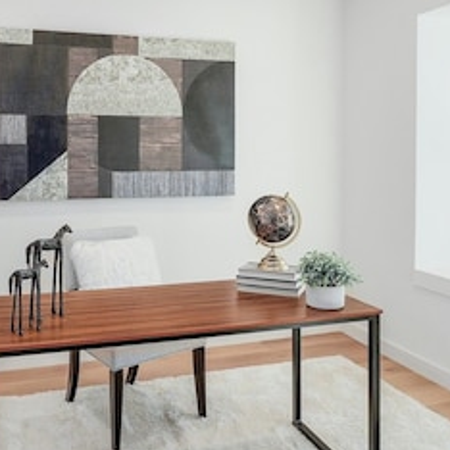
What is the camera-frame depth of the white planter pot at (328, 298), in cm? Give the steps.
Edges: (304, 298), (346, 298)
Real size across the line of sight ≈ 14.7 cm
Size in pixels = 346 - 304 = 42 px
Focal length ≈ 540 px
Distance from the camera = focal length · real size / size in pixels = 540 · 14.7 / 42 = 189.0 cm
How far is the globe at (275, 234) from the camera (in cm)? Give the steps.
Edges: (273, 194), (273, 270)
Real size across the line of sight ≈ 30.3 cm
Size in pixels = 270 - 194 = 76 px
Distance from the camera = focal length · real size / size in pixels = 540 · 30.3 / 76 = 215.3 cm
